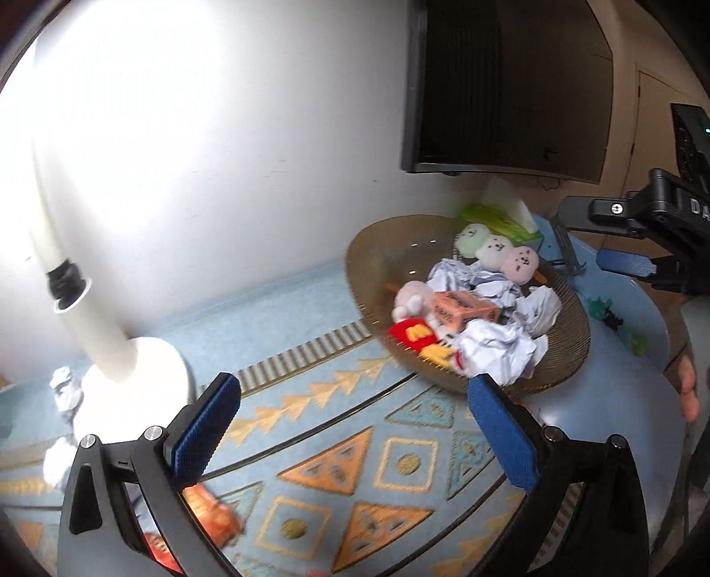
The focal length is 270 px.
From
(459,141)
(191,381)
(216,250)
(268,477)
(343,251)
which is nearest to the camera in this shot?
(268,477)

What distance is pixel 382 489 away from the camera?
0.518 feet

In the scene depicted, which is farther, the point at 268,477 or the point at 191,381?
the point at 191,381

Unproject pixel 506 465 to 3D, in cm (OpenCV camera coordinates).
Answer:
(4.9, 5.3, 6.4)

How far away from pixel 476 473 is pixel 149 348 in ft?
1.039

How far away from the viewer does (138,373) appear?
7.68 inches

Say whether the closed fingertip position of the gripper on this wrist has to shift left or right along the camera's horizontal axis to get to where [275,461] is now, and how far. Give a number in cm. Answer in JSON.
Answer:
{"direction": "left", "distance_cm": 5.6}

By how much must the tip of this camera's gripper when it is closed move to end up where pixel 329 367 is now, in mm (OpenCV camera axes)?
(-20, 29, 111)

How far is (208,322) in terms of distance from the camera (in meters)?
0.272

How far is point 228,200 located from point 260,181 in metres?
0.040

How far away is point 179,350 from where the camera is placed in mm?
238

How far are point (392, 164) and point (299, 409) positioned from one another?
32.0 centimetres

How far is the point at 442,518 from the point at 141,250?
360 millimetres

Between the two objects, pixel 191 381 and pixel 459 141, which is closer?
pixel 191 381

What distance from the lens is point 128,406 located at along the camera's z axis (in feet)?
0.548

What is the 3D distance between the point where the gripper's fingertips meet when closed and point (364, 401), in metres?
0.100

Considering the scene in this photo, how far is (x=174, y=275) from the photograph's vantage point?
26.1cm

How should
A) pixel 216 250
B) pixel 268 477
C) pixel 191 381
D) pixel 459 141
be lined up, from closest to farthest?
1. pixel 268 477
2. pixel 191 381
3. pixel 459 141
4. pixel 216 250

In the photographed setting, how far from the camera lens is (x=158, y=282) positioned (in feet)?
0.828

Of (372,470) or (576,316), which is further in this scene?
(576,316)

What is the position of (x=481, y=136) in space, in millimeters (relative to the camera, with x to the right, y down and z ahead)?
(149, -185, 251)

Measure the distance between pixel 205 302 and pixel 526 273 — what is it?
14.79 inches

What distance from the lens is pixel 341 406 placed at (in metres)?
0.211

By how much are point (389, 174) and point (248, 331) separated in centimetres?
27.2

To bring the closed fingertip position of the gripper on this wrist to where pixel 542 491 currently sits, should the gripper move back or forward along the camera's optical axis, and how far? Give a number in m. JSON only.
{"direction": "back", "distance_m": 0.089}

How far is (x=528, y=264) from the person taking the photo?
26.5cm

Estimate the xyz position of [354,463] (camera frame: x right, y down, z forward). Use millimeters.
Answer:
(2, 122, 174)
